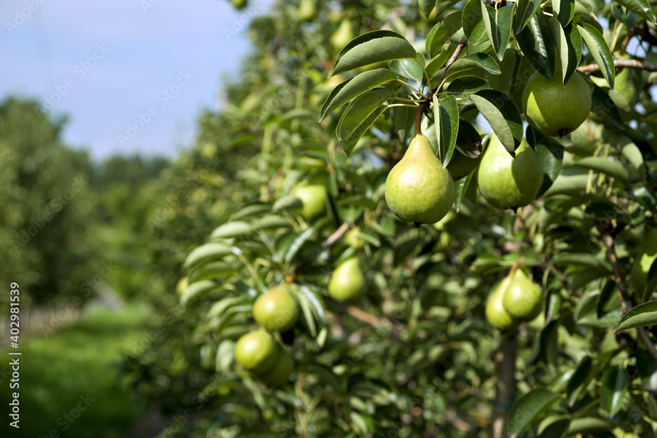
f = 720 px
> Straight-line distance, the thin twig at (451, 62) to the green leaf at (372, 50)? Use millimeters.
approx. 82 millimeters
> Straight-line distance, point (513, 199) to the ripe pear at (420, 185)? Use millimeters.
approx. 138 millimeters
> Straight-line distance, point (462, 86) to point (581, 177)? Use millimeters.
approx. 327 millimeters
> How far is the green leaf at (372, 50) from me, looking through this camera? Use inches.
approx. 28.5 inches
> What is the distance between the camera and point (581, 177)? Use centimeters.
approx. 98.0 centimeters
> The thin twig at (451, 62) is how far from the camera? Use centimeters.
approx. 73.7 centimeters
